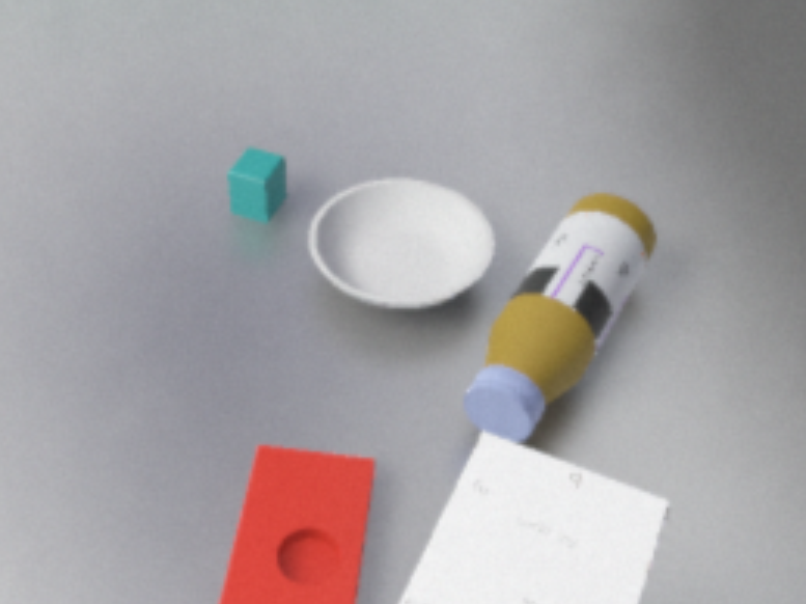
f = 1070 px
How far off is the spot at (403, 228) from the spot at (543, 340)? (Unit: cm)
12.4
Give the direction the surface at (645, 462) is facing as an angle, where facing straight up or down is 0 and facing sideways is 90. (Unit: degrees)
0
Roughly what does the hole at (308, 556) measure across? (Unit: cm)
2.4
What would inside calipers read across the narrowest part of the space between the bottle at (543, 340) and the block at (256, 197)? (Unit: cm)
13.7
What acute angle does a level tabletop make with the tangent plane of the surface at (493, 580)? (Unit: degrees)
0
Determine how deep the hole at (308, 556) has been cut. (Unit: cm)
0.8
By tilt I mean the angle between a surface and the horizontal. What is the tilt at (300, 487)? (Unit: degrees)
0
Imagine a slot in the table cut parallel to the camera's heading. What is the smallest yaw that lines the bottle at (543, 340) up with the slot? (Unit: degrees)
26
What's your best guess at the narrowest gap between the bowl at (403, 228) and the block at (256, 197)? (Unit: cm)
3.0
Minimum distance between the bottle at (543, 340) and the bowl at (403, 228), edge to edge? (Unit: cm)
1.9
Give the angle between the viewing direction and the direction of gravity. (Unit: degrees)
44
